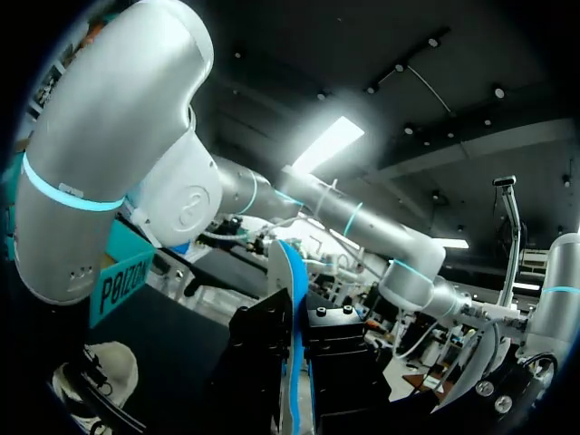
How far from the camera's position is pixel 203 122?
3434mm

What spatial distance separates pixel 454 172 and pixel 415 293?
8.533 feet

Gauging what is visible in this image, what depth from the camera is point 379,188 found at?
3.213 metres

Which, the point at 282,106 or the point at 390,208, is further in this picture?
the point at 390,208

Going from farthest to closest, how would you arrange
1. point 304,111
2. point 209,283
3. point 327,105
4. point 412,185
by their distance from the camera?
point 412,185, point 304,111, point 327,105, point 209,283

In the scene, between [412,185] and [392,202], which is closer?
[412,185]

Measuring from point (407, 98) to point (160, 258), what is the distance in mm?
2652

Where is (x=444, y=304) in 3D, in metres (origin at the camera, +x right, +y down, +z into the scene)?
(0.432, 0.235, 0.394)

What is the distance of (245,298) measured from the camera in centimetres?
126.2

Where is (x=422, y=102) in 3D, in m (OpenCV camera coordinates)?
(1.305, -1.236, 1.352)

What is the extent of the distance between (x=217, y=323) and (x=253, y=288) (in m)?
0.881

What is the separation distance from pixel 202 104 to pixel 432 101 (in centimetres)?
380.6

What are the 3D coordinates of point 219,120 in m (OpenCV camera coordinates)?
(-1.590, -2.154, 3.364)

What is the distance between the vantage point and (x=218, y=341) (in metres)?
0.544

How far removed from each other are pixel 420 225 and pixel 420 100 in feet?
9.827

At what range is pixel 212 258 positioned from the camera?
1.791 metres

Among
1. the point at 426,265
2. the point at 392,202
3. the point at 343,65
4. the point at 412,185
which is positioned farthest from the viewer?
the point at 392,202

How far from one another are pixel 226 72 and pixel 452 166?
351.5 cm

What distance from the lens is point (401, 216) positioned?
3.649 metres

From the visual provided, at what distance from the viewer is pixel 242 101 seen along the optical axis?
2616 millimetres

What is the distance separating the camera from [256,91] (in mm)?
2312

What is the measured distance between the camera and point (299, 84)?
1.944 m

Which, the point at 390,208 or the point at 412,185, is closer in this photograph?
the point at 412,185
